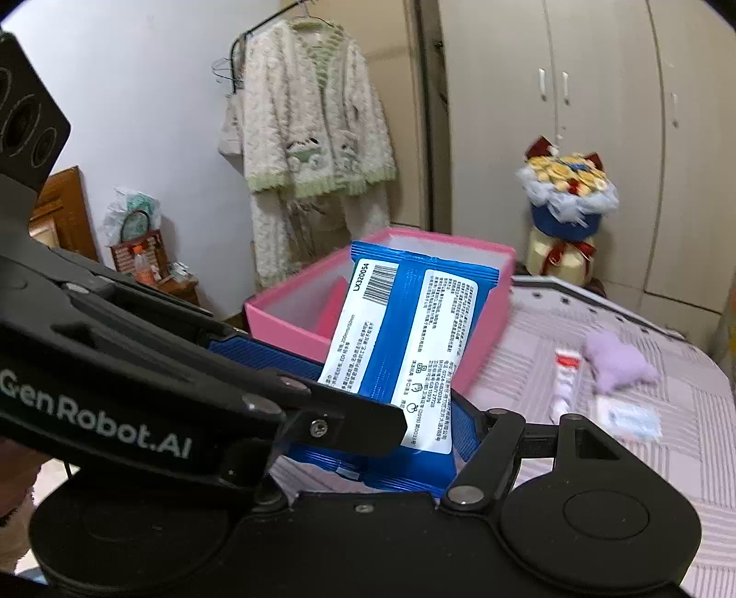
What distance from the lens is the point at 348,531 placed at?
1.92 inches

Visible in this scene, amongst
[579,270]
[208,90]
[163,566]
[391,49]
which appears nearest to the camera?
[163,566]

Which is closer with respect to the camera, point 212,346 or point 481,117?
point 212,346

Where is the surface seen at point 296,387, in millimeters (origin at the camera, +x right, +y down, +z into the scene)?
(-17, 17, 82)

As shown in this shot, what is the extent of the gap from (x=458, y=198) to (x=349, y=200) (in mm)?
442

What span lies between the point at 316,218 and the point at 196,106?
0.806m

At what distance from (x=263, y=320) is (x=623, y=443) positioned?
0.391 meters

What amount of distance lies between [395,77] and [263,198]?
0.694 m

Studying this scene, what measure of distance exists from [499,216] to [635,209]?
46.5cm

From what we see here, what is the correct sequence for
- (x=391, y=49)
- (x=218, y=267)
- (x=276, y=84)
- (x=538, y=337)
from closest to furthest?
(x=538, y=337) → (x=276, y=84) → (x=391, y=49) → (x=218, y=267)

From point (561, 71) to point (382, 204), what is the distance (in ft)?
2.853

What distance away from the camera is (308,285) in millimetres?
409

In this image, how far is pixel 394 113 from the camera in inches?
45.15

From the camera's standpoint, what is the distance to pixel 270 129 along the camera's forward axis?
0.880m

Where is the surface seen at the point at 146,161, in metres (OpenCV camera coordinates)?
(-0.912, -0.658, 1.114)

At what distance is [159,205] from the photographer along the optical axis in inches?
46.10

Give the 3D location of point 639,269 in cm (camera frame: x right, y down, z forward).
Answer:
(86.6, -15.3, 81.3)

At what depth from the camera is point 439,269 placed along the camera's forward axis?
16.2 centimetres

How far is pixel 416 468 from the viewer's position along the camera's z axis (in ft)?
0.385

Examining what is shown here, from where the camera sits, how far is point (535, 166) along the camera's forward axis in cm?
71.0

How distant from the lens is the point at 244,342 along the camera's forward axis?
134mm

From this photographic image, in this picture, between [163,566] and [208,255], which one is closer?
[163,566]

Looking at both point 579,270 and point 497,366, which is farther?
point 579,270
